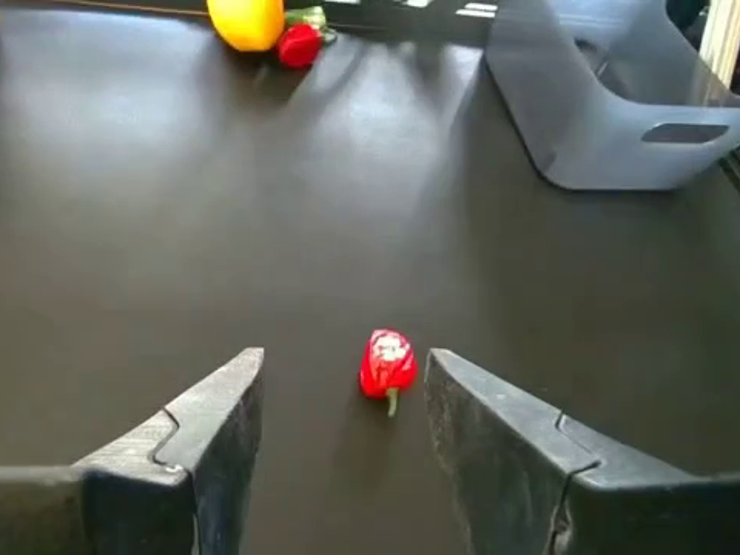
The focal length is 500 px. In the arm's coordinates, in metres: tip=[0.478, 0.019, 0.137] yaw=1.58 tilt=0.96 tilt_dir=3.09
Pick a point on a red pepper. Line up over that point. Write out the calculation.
Red pepper: at (387, 370)
Going straight down, the gripper lands at: (300, 505)
Error right in the picture ≈ 0.041 m
Error up in the picture ≈ 0.059 m
Picture right, in the arm's axes = (cos(yaw), sin(yaw)) = (cos(1.58), sin(1.58)) = (-0.009, 1.000)
Picture up, in the arm's axes = (-sin(yaw), cos(yaw)) = (-1.000, -0.009)
Move = error right × picture right + error up × picture up = 0.041 × (-0.009, 1.000) + 0.059 × (-1.000, -0.009) = (-0.059, 0.040) m
Target = tip + move = (0.478, 0.019) + (-0.059, 0.040) = (0.419, 0.059) m
Distance to move = √((-0.059)² + 0.040²) = 0.071 m
Lined up already (within 0.02 m)? 0.071 ≥ 0.02, so no
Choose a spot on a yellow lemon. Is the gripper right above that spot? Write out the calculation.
Yellow lemon: at (255, 28)
Going straight down, the gripper lands at: (300, 505)
Error right in the picture ≈ -0.040 m
Error up in the picture ≈ 0.329 m
Picture right, in the arm's axes = (cos(yaw), sin(yaw)) = (cos(1.58), sin(1.58)) = (-0.009, 1.000)
Picture up, in the arm's axes = (-sin(yaw), cos(yaw)) = (-1.000, -0.009)
Move = error right × picture right + error up × picture up = -0.040 × (-0.009, 1.000) + 0.329 × (-1.000, -0.009) = (-0.329, -0.043) m
Target = tip + move = (0.478, 0.019) + (-0.329, -0.043) = (0.149, -0.024) m
Distance to move = √((-0.329)² + (-0.043)²) = 0.332 m
Lined up (within 0.02 m)? 0.332 ≥ 0.02, so no
